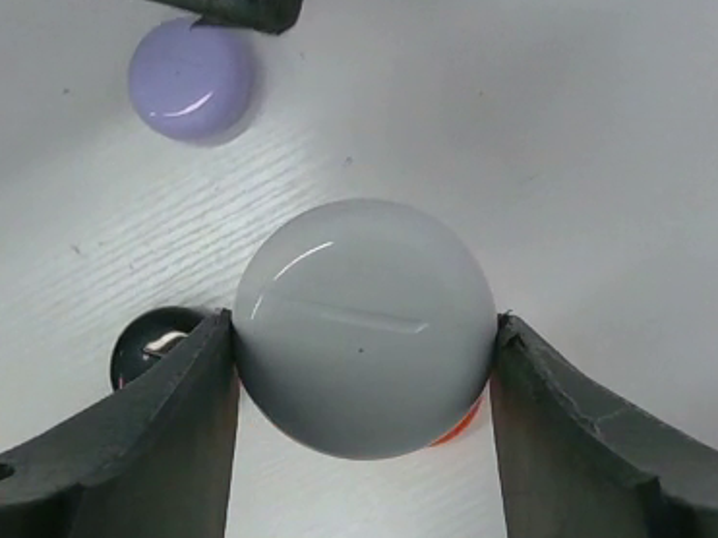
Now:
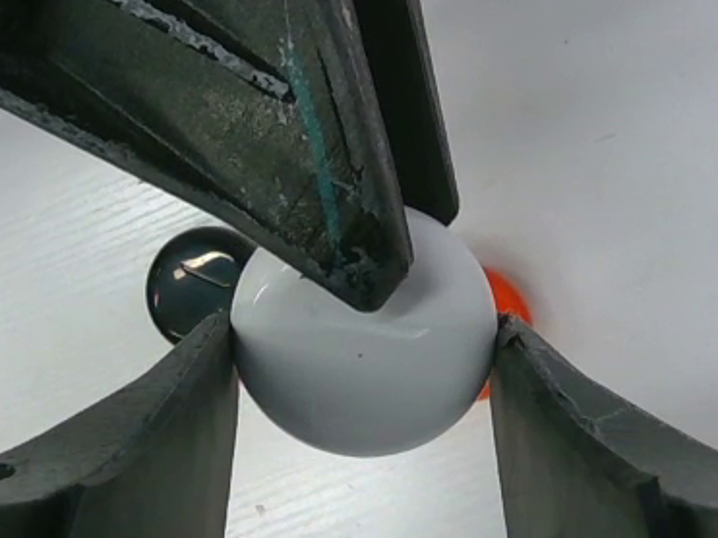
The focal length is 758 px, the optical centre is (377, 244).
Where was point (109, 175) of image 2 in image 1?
[65, 268]
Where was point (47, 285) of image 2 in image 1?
[16, 381]
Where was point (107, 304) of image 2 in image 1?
[76, 393]
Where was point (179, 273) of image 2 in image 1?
[141, 356]
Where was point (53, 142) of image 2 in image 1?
[10, 242]
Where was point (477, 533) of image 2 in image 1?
out of view
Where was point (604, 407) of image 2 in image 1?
on the gripper
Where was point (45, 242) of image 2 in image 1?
[11, 340]
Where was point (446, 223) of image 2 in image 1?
moved
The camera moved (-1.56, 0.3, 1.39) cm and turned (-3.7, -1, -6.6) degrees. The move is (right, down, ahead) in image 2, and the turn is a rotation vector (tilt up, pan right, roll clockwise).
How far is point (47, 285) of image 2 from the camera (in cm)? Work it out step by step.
Match in image 1: (16, 381)
Lens distortion: small
Without the rotation = (16, 381) rotated by (3.7, 1, 6.6) degrees = (24, 289)
Shift in x = 24 - 47 = -23 px
Pixels from centre = 24 - 377 = -353 px
Depth = (focal length * move right - pixels from centre * move ahead) / shift = (758 * (-1.56) - (-353) * 1.39) / (-23) = (-1182.48 - (-490.67)) / (-23) = -691.81 / (-23) = 30.1 cm
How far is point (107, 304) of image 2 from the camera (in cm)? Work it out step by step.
Match in image 1: (76, 393)
Lens distortion: small
Without the rotation = (76, 393) rotated by (3.7, 1, 6.6) degrees = (82, 308)
Shift in x = 82 - 107 = -25 px
Pixels from centre = 82 - 377 = -295 px
Depth = (focal length * move right - pixels from centre * move ahead) / shift = (758 * (-1.56) - (-295) * 1.39) / (-25) = (-1182.48 - (-410.05)) / (-25) = -772.43 / (-25) = 30.9 cm
